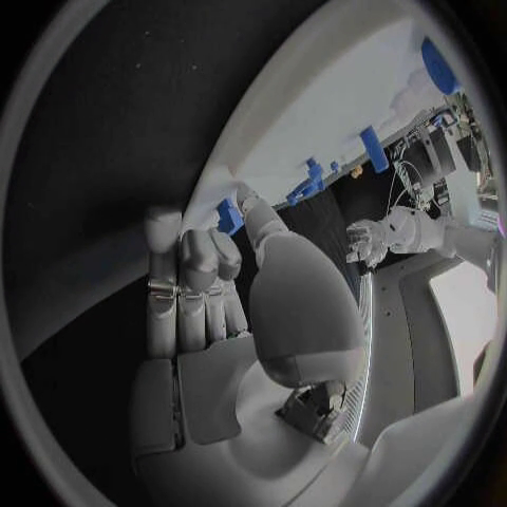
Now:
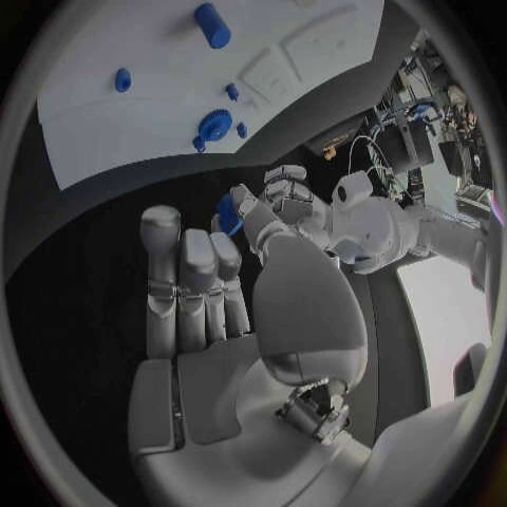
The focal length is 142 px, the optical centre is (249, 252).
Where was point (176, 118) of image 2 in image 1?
[293, 183]
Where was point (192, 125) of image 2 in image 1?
[296, 185]
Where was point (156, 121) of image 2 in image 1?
[282, 186]
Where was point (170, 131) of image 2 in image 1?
[282, 191]
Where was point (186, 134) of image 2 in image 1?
[287, 191]
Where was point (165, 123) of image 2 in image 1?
[285, 186]
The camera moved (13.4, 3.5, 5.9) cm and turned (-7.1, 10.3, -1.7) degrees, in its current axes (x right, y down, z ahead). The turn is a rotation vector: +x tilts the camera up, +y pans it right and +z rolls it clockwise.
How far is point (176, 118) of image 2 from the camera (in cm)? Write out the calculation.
In image 1: (293, 183)
Lens distortion: too large to triangulate
Estimated depth ≈ 14.6 cm
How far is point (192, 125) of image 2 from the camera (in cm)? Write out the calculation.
In image 1: (296, 185)
Lens distortion: too large to triangulate
Estimated depth ≈ 17.7 cm
